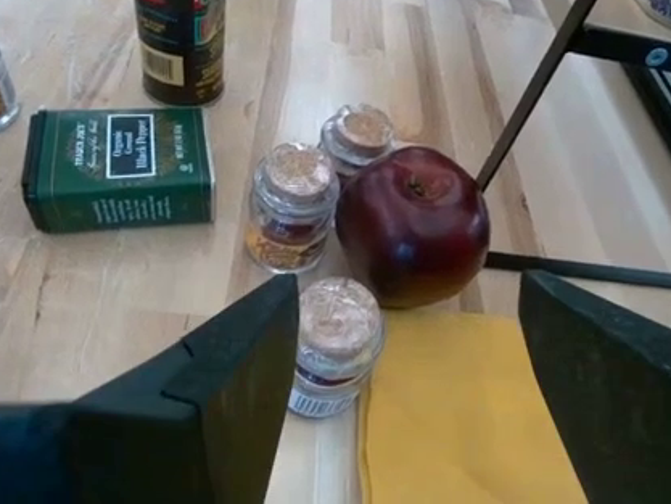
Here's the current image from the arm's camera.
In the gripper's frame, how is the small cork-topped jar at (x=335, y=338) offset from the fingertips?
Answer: left 0.8 inches; down 2.0 inches; forward 2.4 inches
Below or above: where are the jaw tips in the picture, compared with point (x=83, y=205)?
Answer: below
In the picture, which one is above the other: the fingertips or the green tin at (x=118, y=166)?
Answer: the green tin at (x=118, y=166)
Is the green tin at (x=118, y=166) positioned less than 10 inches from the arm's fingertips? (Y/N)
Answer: Y
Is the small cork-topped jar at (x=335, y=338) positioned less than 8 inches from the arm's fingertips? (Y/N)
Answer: Y
